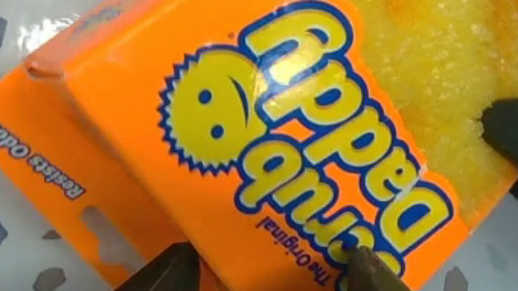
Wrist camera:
remaining gripper advance to the orange pack at 218,83: 0.6 inches
